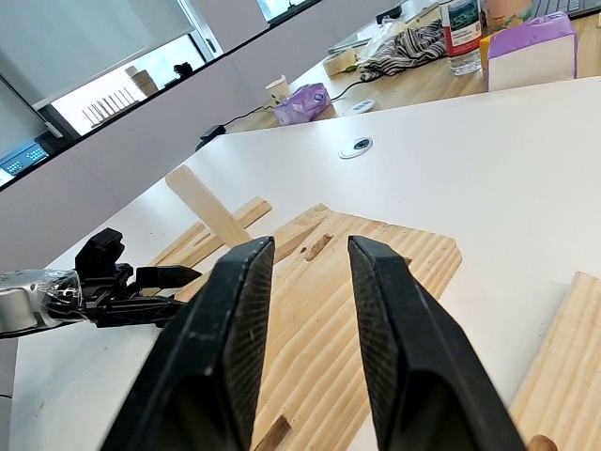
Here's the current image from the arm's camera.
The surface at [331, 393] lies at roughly 6.7 in from the camera.
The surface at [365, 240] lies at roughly 3.6 in from the camera.
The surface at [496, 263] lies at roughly 8.7 in from the camera.
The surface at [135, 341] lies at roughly 14.1 in from the camera.
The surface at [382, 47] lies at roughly 30.8 in from the camera.
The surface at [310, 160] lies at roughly 20.6 in from the camera.
